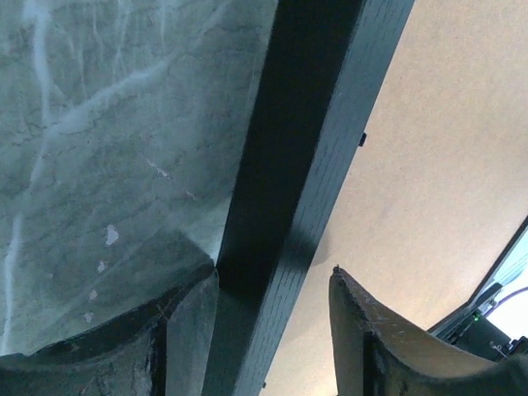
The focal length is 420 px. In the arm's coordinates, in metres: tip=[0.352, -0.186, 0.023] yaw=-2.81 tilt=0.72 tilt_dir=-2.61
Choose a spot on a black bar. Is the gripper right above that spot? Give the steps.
Black bar: pixel (338, 27)
Spot straight below the gripper: (270, 273)
Error right in the image ≈ 0.018 m
Error up in the image ≈ 0.082 m
Image right, in the arm's axes = (cos(yaw), sin(yaw)) = (cos(-2.81), sin(-2.81)) = (-0.946, -0.326)
Image up, in the arm's axes = (-sin(yaw), cos(yaw)) = (0.326, -0.946)
Move = error right × image right + error up × image up = 0.018 × (-0.946, -0.326) + 0.082 × (0.326, -0.946) = (0.010, -0.083) m
Target = tip + move = (0.352, -0.186) + (0.010, -0.083) = (0.362, -0.269) m
Distance to move = √(0.010² + (-0.083)²) = 0.084 m
Lined up (within 0.02 m)? 0.084 ≥ 0.02, so no
